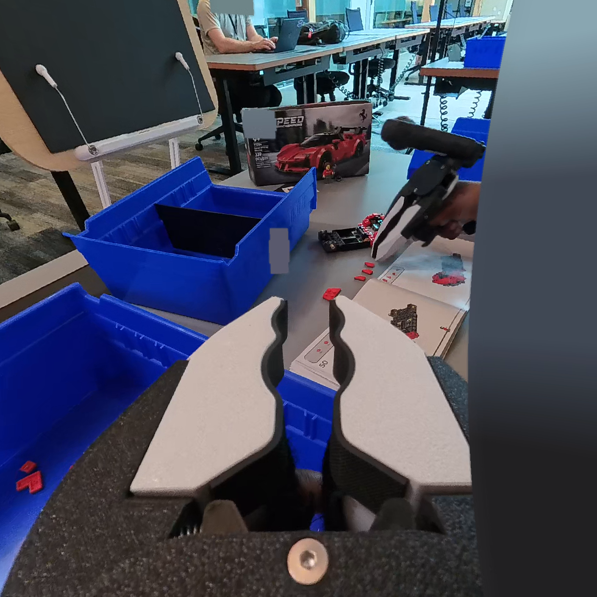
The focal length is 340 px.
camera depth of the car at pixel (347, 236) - 58.4cm
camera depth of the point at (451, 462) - 6.4cm
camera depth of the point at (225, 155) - 338.6cm
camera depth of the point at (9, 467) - 28.0cm
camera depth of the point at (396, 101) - 474.7cm
